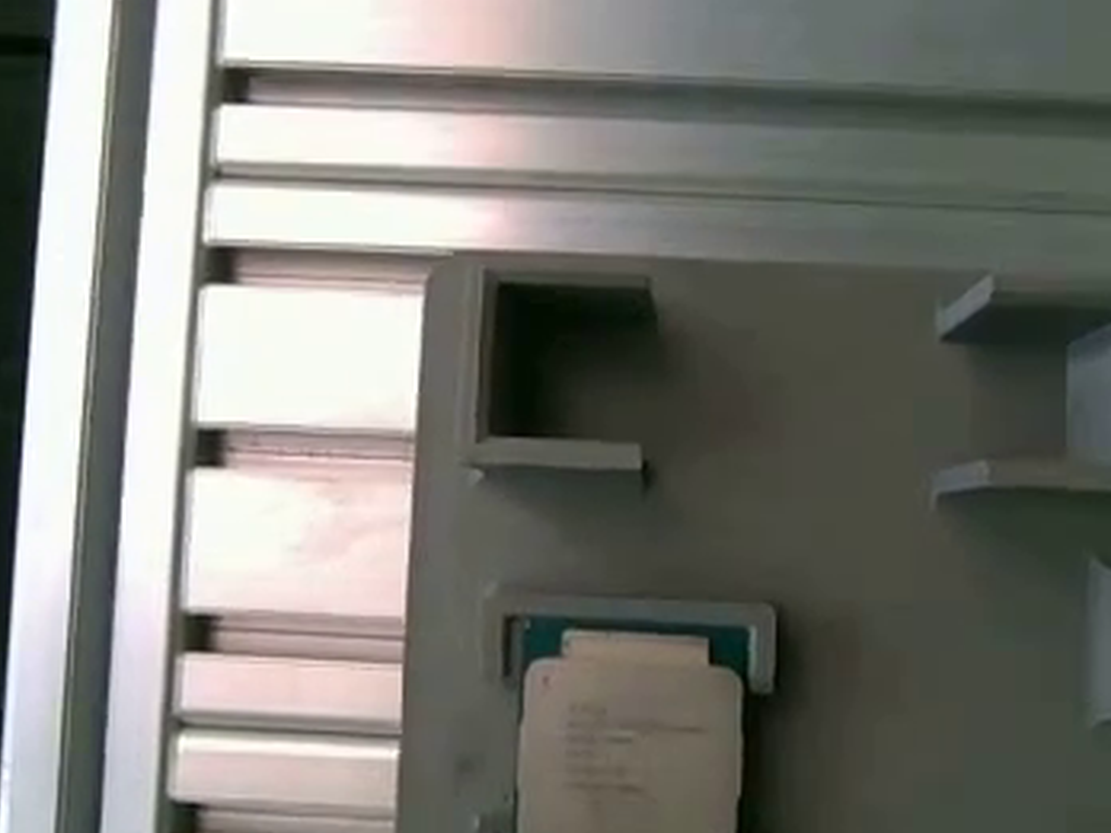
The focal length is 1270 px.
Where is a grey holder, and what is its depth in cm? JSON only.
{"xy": [1071, 359], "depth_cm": 24.0}
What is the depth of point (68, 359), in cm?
25.3
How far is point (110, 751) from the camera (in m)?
0.27
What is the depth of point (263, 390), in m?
0.25
